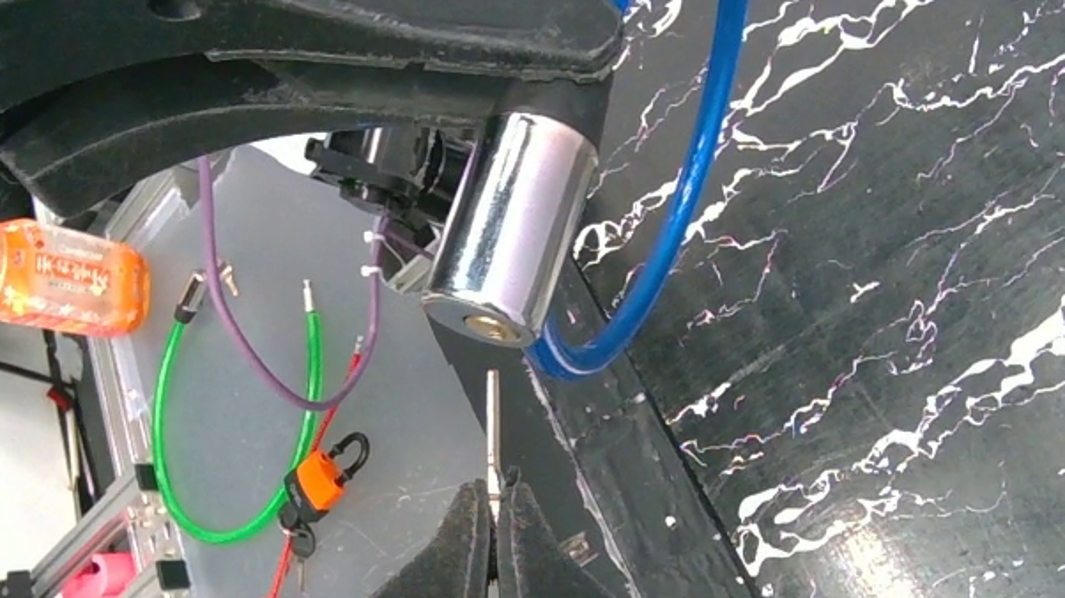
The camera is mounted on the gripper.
To reach the lock, which way would the cylinder need to slide across the image, right or left? left
Seen from the wrist camera, is moving the lock toward the orange bottle a move to the right or to the left? left
To land on the lock, should the orange bottle move up or down on screen? down
To reach the orange bottle, which is stationary, would the cylinder move closer to the camera or farther from the camera? farther
Does the cylinder have to move farther from or closer to the camera to get to the lock? farther
